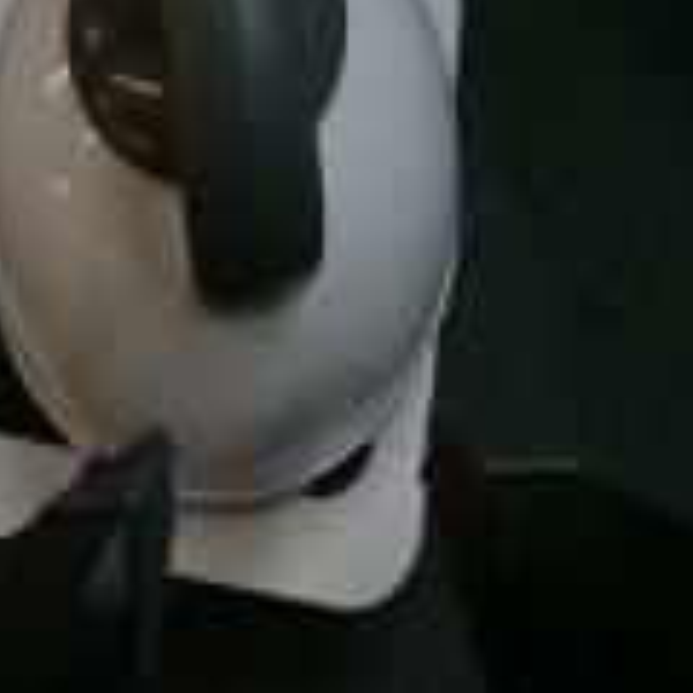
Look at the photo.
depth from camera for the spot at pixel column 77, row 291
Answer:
Approx. 19.5 cm
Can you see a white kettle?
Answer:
Yes
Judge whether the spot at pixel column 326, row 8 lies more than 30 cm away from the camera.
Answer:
No
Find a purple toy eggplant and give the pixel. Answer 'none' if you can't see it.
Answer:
none
